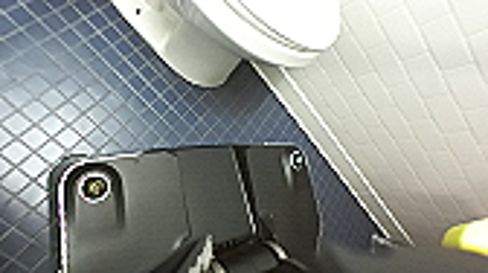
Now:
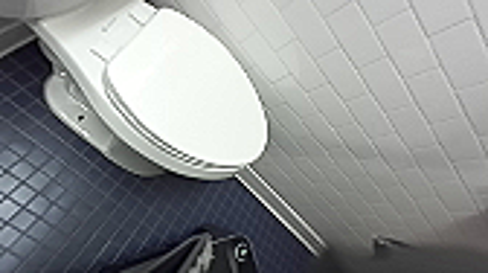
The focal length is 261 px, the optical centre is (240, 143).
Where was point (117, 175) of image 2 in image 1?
[171, 78]
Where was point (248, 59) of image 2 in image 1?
out of view
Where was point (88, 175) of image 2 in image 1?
[143, 71]
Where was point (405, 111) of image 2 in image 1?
out of view
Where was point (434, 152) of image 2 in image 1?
out of view
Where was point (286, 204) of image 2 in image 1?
[337, 140]
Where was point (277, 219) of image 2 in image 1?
[323, 159]
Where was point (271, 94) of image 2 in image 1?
out of view
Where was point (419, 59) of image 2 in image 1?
out of view
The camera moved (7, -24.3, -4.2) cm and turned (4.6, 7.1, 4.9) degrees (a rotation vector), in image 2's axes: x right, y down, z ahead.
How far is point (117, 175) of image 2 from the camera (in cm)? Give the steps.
Same point in image 1: (171, 78)
Lens distortion: small
Without the rotation = (171, 78) rotated by (-4.6, -7.1, -4.9) degrees = (132, 105)
Shift in y = 105 - 175 = -70 px
Pixels from centre = 105 - 143 = -38 px
Depth = (focal length * move down - pixels from centre * move ahead) / shift = (261 * (-24.3) - (-38) * (-4.2)) / (-70) = (-6342.3 - 159.6) / (-70) = -6501.9 / (-70) = 92.9 cm
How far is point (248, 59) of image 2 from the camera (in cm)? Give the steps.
Same point in image 1: out of view, so can't triangulate
Depth by eye ≈ 76.7 cm
